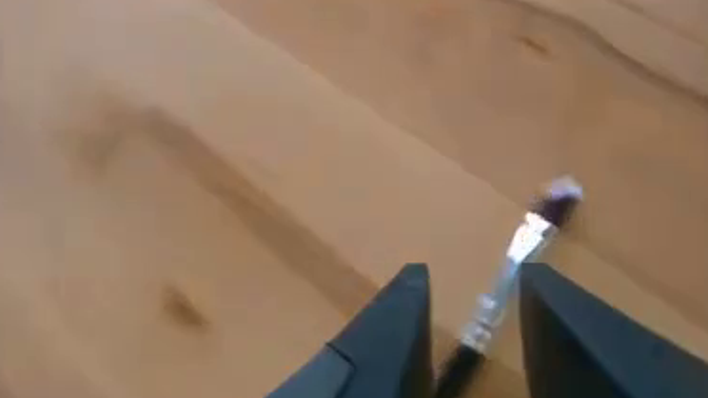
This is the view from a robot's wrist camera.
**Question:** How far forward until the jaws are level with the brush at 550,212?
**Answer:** 0.069 metres

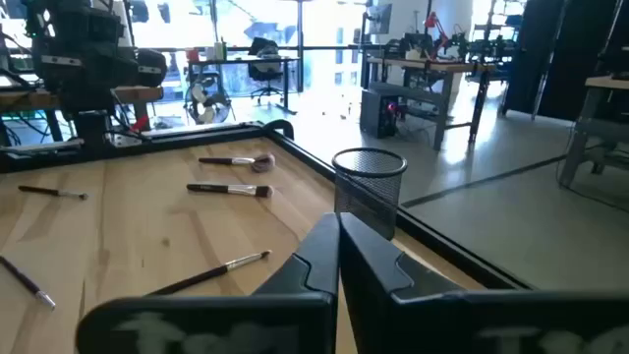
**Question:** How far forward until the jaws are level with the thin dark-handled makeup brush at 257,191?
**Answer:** 0.371 metres

